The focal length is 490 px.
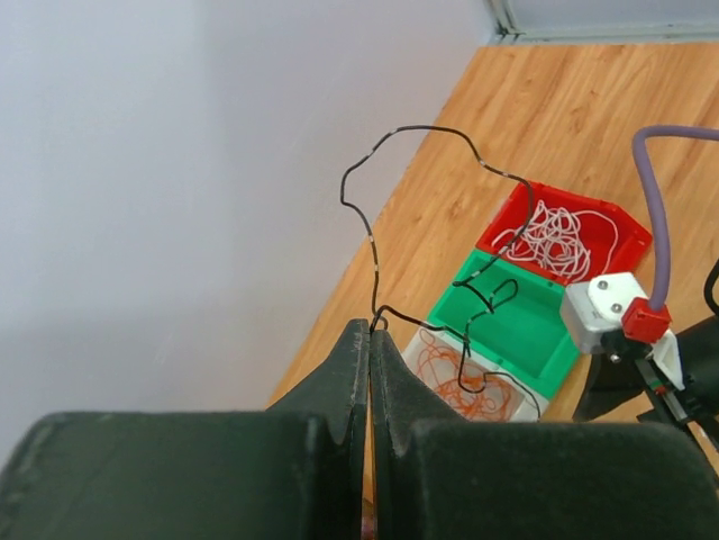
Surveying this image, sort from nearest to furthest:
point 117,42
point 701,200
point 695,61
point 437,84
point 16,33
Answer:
1. point 16,33
2. point 117,42
3. point 701,200
4. point 695,61
5. point 437,84

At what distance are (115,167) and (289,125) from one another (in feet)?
0.839

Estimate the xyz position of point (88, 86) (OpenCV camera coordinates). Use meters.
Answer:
(-0.302, -0.204, 0.544)

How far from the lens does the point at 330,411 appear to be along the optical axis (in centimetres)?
8.1

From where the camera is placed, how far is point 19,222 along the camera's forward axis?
0.536 metres

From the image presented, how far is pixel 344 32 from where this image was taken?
75.0 cm

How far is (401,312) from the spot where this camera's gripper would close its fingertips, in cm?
64.0

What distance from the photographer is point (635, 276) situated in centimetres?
60.7

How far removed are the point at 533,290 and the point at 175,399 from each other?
1.776 feet

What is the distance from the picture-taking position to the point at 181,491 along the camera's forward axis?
3.1 centimetres

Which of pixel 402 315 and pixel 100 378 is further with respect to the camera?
pixel 402 315

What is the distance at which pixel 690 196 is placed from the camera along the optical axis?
614 mm

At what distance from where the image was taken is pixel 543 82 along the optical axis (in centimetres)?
83.8

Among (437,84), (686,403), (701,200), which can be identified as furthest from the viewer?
(437,84)

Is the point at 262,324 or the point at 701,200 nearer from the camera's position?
the point at 701,200

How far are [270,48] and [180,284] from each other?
35.1cm

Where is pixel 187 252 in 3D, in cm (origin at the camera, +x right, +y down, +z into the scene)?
(-23.9, -2.4, 68.0)

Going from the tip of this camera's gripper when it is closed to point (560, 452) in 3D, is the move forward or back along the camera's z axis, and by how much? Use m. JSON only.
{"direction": "back", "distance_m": 0.116}

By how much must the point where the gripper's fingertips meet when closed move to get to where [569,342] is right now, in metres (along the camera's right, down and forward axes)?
(0.250, 0.067, 0.427)

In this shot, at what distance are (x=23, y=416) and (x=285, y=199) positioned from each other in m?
0.448

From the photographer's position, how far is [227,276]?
2.412ft

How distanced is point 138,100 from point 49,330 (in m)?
0.295

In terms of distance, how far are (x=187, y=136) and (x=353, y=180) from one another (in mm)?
303

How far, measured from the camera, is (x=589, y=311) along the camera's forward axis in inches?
11.57

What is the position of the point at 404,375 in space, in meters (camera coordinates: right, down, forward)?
(0.010, 0.022, 0.101)

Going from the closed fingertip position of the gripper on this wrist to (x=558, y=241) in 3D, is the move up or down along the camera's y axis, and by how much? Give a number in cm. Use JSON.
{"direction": "up", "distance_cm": 5.7}

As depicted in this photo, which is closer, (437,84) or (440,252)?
(440,252)
